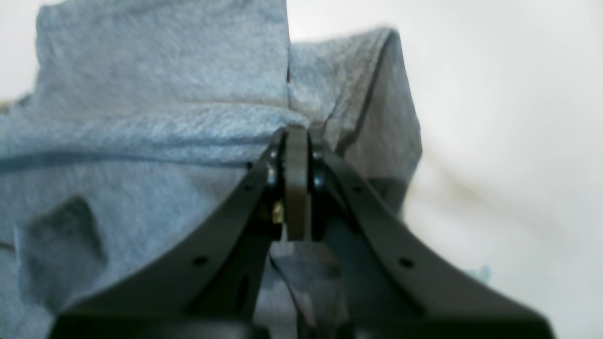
How far would I have to move to get from the spot at pixel <466, 197> to the spot at pixel <539, 177> in a straight line? (in m)
Answer: about 0.046 meters
How far would I have to move to get from the spot at pixel <235, 24> to the spot at pixel <224, 53> in a straight line? (in m)
Answer: about 0.020 meters
How far would I have to move to get from the spot at pixel <507, 122> to the spot at pixel <222, 20> in a straight line? (in m)
Answer: about 0.190 meters
How far off is the spot at pixel <507, 122> from whoever took this picture? (in m)
Answer: about 0.162 meters
Give the depth of the spot at pixel <539, 177> relative to the camera. (in m)
Answer: about 0.164 meters
Where along the depth axis is the spot at pixel <224, 53>, counting from the camera? (in m)
Answer: about 0.157 meters
From this vantage point, how far off is the spot at pixel <235, 24>? (in m)
Answer: about 0.159 meters
